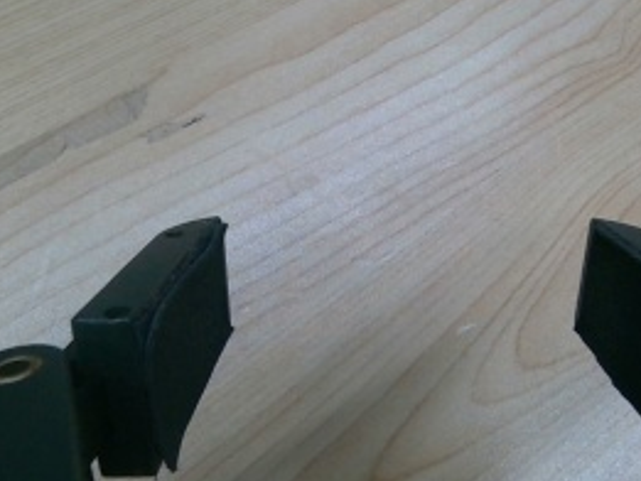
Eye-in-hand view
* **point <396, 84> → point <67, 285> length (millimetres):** 109
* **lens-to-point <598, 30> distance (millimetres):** 172
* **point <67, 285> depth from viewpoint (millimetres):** 140
